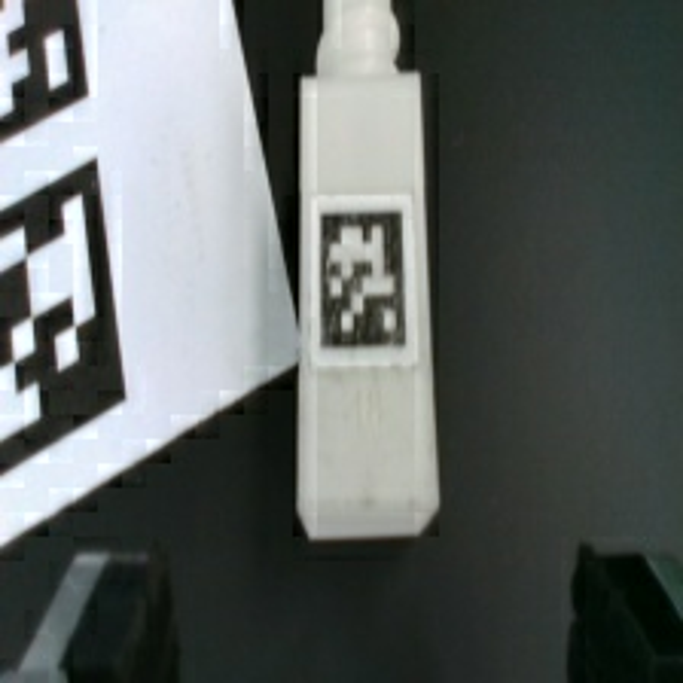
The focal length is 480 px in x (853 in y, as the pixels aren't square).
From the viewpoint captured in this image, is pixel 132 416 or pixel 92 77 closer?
pixel 132 416

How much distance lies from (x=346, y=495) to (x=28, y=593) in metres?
0.090

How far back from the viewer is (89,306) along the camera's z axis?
14.1 centimetres

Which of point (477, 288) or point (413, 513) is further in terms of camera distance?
point (477, 288)

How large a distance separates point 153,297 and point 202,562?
0.046m

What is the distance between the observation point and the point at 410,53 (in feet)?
0.516

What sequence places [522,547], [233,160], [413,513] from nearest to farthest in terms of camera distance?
[413,513] → [522,547] → [233,160]

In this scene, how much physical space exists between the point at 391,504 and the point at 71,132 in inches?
4.80

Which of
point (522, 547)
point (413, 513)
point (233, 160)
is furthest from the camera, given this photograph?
point (233, 160)

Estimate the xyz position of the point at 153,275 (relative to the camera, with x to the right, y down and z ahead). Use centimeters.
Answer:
(-5.7, -1.0, 14.3)

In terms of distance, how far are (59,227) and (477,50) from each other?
134mm

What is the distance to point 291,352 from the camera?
138 millimetres

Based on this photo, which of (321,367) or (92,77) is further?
(92,77)

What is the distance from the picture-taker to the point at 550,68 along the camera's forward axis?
15.5cm

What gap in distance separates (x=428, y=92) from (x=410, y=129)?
0.041 metres

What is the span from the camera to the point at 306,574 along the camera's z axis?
12.7 centimetres

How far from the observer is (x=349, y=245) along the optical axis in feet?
0.370

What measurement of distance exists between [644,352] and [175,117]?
14.6 centimetres

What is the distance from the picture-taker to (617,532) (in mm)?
128

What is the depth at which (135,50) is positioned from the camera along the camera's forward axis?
6.20 inches

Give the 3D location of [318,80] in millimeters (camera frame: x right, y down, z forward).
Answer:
(-7, -36, 120)

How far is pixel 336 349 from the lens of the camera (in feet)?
0.355

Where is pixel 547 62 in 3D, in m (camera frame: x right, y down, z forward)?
(0.065, -0.050, 0.156)
